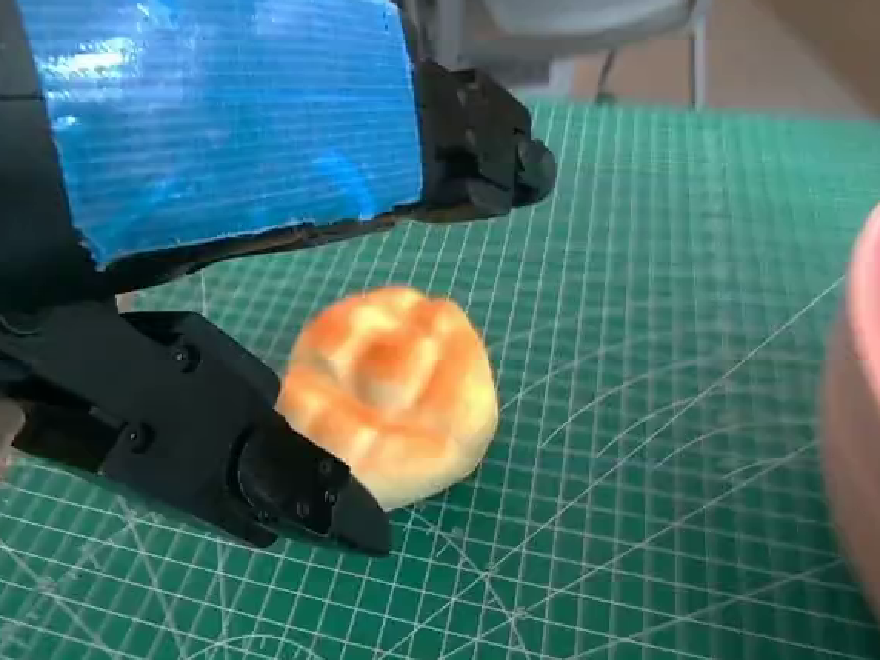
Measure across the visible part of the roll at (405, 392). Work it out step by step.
Physical size ≈ 7.3 cm
Opposite edges: (318, 314), (480, 460)
Size in the image = √((480 - 318)² + (460 - 314)²) = 218 px
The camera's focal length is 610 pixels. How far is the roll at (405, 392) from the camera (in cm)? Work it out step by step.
Distance from the camera = focal length × physical size / size in the image = 610 × 7.3 / 218 = 20.4 cm
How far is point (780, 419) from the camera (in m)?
0.213
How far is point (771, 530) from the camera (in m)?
0.189
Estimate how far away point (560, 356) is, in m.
0.238
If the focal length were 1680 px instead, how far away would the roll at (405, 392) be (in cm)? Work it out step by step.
Distance from the camera = focal length × physical size / size in the image = 1680 × 7.3 / 218 = 56.3 cm
